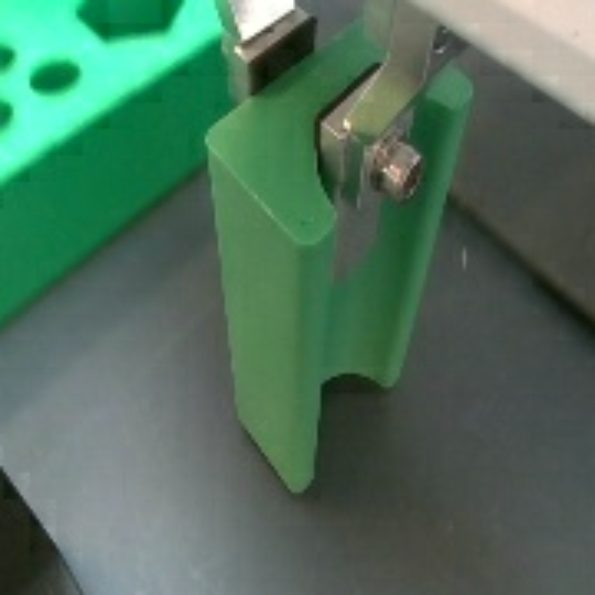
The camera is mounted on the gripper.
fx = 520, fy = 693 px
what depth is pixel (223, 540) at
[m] approximately 0.179 m
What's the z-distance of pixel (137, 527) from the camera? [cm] approximately 18.0 cm
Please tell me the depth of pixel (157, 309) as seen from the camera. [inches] approximately 8.9 in
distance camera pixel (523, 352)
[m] approximately 0.225 m
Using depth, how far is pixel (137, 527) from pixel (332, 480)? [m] approximately 0.072 m
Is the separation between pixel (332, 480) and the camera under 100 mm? nope
